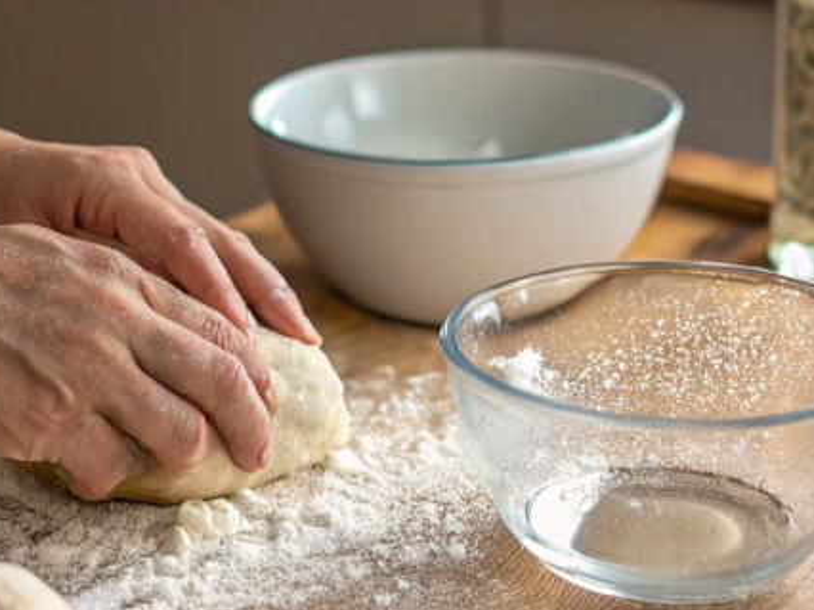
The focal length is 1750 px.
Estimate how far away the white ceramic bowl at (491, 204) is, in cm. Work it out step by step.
Opposite edges: (255, 147), (681, 117)
Physical span: about 25.0 cm
Span in the image = sqrt((681 - 255)^2 + (147 - 117)^2) = 427 px
Distance = focal length * physical span / span in the image = 1750 * 25.0 / 427 = 102.5 cm
